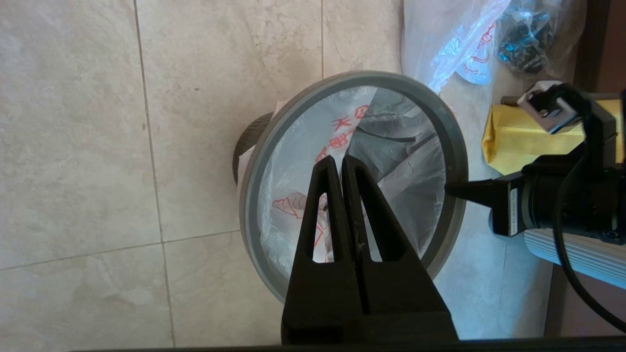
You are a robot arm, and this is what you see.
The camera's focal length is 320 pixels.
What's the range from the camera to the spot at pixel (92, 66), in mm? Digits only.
466
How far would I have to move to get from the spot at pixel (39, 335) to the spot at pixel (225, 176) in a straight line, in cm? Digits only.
37.0
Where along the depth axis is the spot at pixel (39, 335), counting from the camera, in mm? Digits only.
487
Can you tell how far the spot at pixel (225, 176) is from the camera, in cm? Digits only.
56.6
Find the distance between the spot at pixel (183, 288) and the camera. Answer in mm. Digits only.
566
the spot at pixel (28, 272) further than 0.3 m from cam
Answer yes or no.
Yes.
